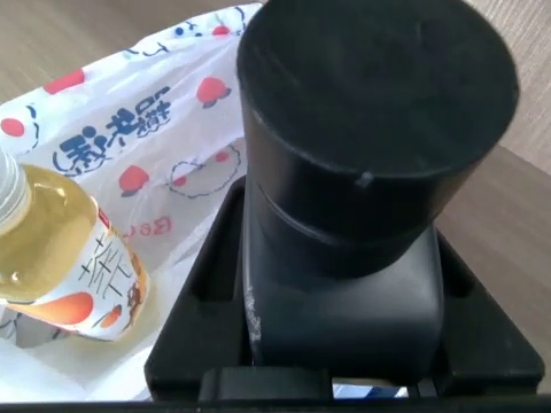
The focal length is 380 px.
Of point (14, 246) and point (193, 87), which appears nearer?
point (14, 246)

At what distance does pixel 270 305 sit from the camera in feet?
0.23

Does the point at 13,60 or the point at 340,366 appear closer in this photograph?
the point at 340,366

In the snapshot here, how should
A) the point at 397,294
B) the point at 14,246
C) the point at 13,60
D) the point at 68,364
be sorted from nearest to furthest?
the point at 397,294 < the point at 14,246 < the point at 68,364 < the point at 13,60

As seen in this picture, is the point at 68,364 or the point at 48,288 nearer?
the point at 48,288

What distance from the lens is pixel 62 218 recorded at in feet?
0.57

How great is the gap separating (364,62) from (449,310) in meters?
0.06

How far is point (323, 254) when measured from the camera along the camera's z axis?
0.06 meters

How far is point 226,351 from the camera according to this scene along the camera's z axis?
0.07 m

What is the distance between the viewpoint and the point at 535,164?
1.057 feet

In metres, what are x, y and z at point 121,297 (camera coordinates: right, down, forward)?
(-0.096, 0.057, 0.233)

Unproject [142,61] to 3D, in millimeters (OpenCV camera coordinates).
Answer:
(-94, -103, 265)

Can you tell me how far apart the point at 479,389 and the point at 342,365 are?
0.03m

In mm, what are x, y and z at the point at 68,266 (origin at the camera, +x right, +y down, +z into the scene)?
(-98, 28, 176)

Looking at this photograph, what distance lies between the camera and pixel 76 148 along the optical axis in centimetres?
27.1

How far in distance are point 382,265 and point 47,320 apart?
0.20m

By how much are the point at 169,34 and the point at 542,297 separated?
355 mm

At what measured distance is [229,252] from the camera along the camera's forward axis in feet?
0.31

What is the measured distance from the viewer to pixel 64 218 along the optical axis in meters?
0.17

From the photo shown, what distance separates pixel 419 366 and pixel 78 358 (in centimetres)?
25.4

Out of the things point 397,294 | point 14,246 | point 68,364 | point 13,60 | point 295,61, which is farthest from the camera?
point 13,60

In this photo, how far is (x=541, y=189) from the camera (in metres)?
0.33

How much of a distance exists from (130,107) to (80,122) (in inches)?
1.51
